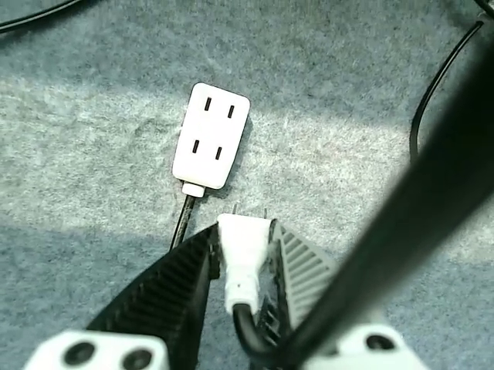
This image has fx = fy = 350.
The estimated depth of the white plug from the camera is 128 millimetres.
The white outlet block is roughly 34 millimetres across.
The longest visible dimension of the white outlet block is 55 millimetres.
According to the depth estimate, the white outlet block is 196 millimetres from the camera.
